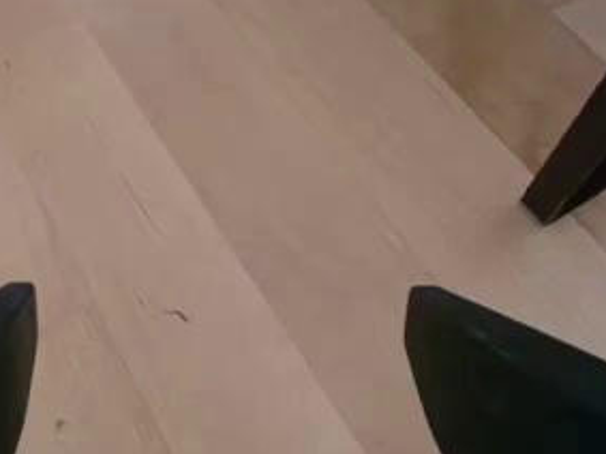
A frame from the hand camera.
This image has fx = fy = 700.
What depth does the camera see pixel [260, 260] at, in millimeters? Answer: Pixel [260, 260] sits about 222 mm away.
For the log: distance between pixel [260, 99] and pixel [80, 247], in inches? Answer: It's about 3.2 in.
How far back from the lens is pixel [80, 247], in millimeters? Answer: About 222 mm.
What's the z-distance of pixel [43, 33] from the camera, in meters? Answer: 0.255 m.
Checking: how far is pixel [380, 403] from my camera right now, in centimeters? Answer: 20.6 cm.
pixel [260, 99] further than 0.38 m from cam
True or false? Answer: false
